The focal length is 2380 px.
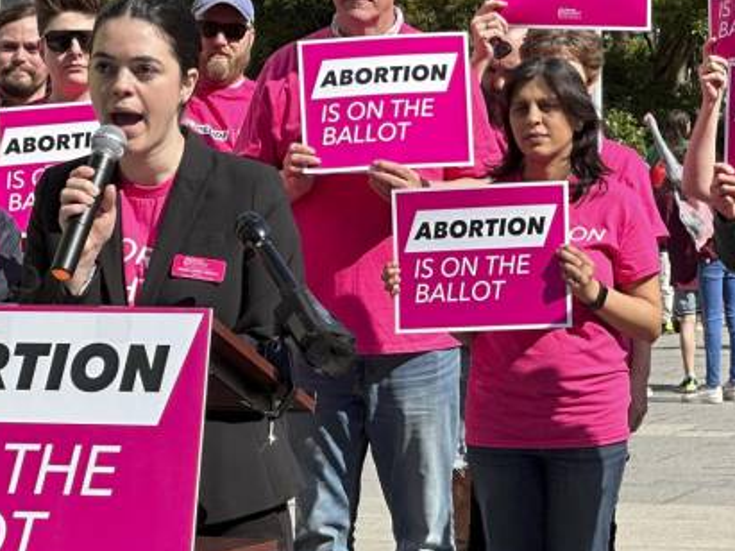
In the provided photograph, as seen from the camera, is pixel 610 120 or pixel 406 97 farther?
pixel 610 120

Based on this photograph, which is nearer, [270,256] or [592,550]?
[270,256]

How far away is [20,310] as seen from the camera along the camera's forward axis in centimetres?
399

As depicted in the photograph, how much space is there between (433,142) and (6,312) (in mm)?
3204

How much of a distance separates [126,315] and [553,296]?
2.53 m

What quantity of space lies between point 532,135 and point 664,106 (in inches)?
1145

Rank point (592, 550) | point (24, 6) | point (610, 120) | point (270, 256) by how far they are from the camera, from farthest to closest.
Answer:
point (610, 120), point (24, 6), point (592, 550), point (270, 256)

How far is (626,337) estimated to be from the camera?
257 inches

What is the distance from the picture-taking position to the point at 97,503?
3856 millimetres

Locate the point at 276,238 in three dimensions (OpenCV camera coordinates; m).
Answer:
(-0.17, -0.07, 4.58)

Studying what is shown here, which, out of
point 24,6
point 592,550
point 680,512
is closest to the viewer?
point 592,550

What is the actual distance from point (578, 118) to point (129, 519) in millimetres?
2957

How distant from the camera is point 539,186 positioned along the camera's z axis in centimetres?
637

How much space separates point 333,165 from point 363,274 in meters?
0.33

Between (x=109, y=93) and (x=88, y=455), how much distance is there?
0.96 meters

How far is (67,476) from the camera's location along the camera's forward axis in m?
3.88

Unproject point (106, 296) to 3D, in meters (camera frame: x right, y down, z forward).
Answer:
(-0.49, 0.04, 4.55)

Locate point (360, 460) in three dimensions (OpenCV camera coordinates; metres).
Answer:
(-0.02, 0.55, 7.05)

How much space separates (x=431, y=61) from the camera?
7.07 meters

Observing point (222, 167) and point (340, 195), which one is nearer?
point (222, 167)

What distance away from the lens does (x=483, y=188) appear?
254 inches

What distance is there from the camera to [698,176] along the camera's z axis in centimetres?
687

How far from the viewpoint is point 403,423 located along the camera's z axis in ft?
22.5
